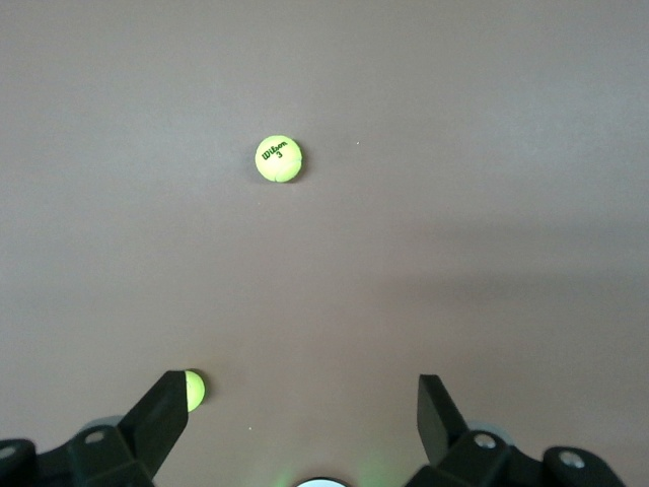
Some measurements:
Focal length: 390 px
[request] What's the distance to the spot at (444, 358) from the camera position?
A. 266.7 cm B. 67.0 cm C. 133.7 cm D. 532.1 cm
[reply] B.
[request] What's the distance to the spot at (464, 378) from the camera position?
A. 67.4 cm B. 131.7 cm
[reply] A.
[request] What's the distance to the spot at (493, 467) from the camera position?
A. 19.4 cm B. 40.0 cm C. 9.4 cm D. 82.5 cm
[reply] C.
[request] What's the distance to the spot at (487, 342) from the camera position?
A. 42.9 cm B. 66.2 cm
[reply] B.
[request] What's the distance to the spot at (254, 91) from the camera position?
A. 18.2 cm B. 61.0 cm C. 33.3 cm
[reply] B.
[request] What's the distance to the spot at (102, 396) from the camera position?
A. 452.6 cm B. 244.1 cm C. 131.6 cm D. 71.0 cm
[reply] D.
